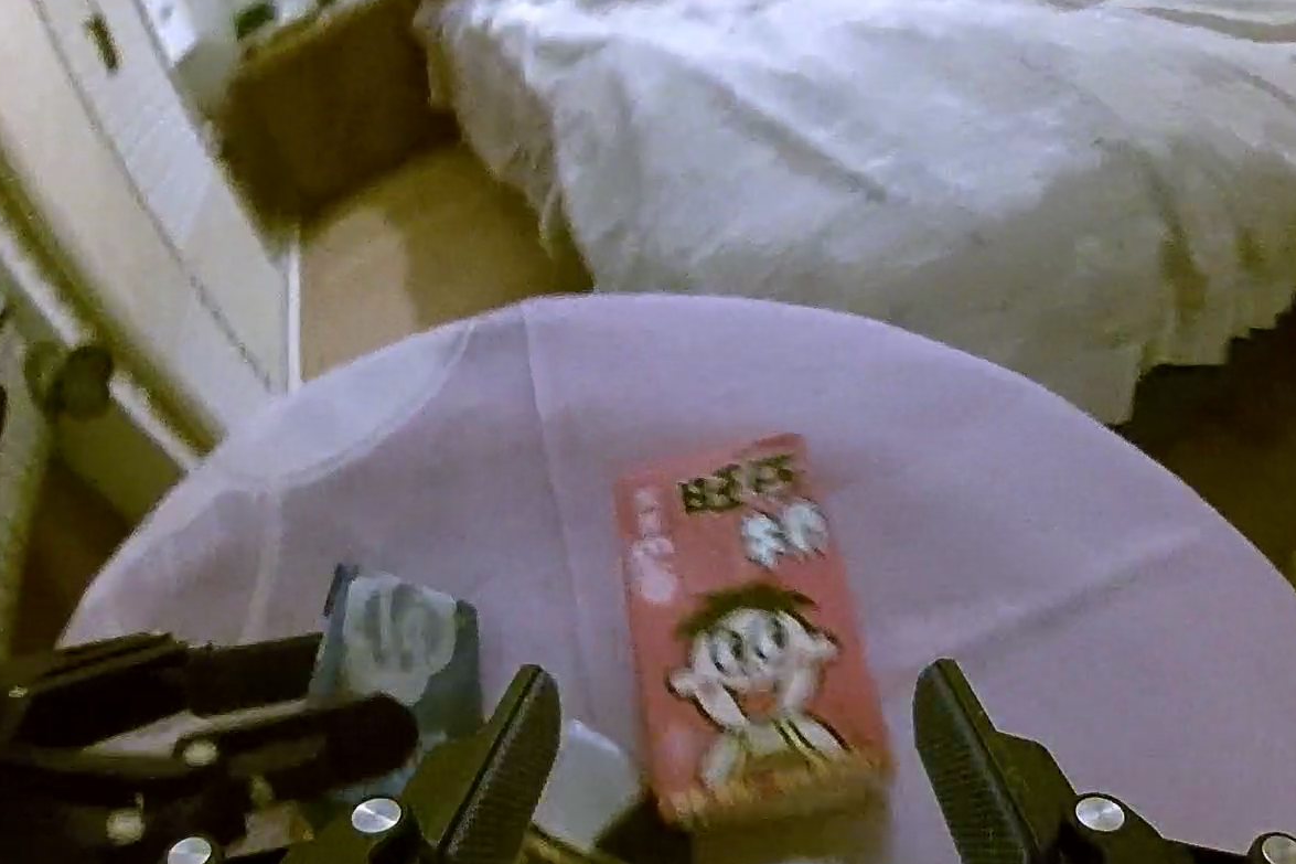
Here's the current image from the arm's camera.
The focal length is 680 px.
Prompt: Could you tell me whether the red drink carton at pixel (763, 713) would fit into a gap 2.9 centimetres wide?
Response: No

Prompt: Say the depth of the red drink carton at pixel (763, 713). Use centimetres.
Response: 13.1 centimetres from the camera.

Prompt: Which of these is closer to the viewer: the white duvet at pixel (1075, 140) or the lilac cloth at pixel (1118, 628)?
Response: The lilac cloth is in front.

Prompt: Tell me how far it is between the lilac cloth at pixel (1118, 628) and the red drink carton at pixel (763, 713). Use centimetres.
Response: It's about 10.3 centimetres.

